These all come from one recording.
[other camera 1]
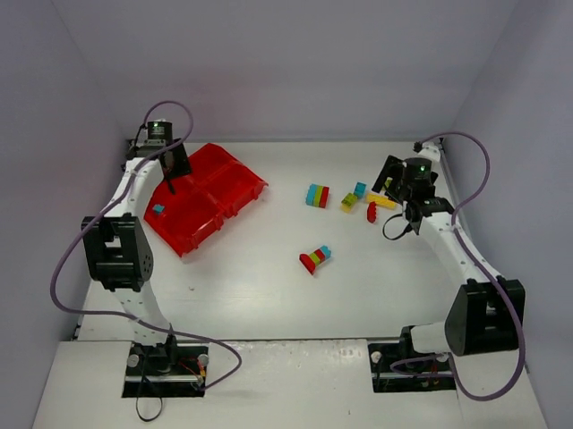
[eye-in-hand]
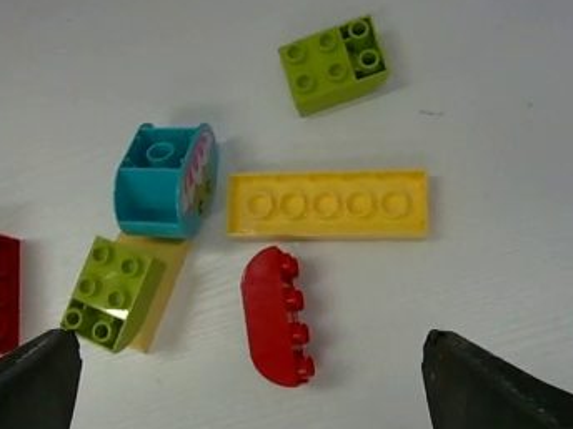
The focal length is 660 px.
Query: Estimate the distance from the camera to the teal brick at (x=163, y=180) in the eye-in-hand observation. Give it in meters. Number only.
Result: 0.29
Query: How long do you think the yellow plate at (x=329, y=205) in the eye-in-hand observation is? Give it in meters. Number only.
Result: 0.10
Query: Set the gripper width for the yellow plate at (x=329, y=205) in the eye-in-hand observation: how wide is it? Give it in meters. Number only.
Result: 0.03
